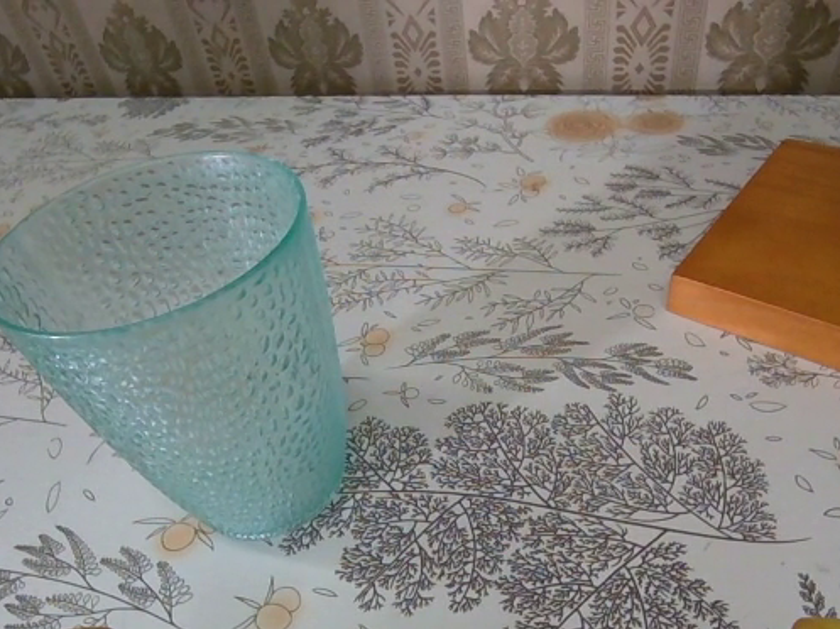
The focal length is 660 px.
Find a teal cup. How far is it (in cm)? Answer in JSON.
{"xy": [174, 339], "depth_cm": 13.4}
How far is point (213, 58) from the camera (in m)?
0.464
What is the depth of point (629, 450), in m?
0.217
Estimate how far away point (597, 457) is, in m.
0.217
